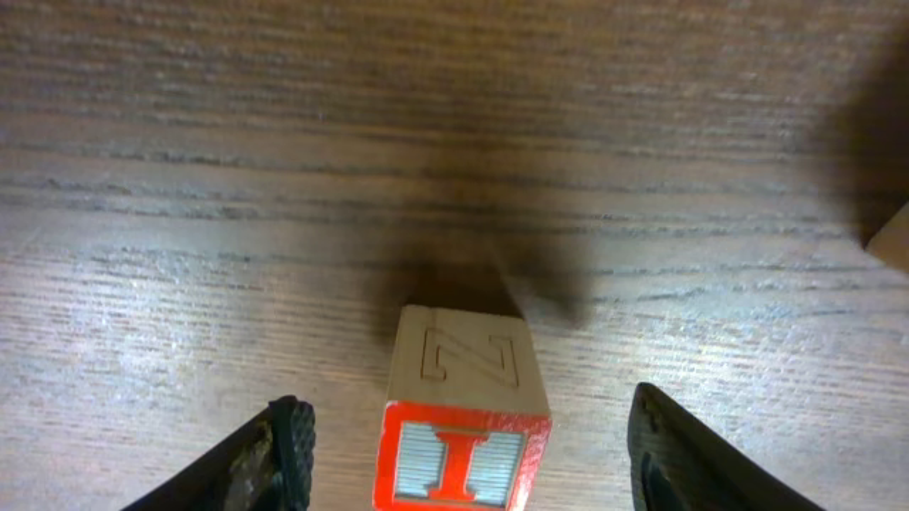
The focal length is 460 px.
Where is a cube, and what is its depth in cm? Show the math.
Location: (469, 423)
Endpoints: (387, 406), (550, 427)
Size in the image = √((550 − 387)² + (427 − 406)²) = 164 px
Physical size ≈ 2.9 cm
Distance from the camera = focal length × physical size ÷ size in the image = 460 × 2.9 ÷ 164 = 8.1 cm
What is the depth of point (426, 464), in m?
0.084
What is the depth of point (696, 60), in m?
0.083
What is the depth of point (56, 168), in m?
0.092
